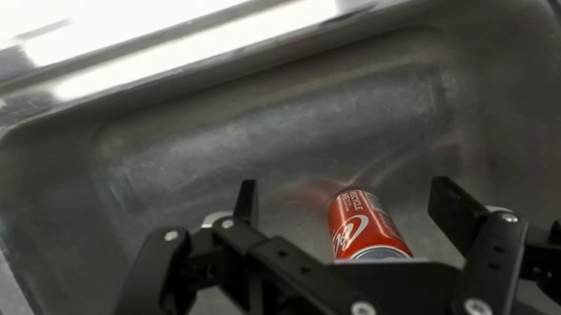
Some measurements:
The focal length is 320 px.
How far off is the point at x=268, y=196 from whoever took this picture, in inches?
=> 12.8 in.
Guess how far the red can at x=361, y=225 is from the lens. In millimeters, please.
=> 248 mm.
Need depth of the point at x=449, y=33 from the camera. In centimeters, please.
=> 25.5 cm.
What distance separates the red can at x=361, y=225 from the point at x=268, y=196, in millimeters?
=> 109 mm.
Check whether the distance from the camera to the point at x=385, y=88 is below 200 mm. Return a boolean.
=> False
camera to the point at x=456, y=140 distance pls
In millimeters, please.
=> 299 mm.
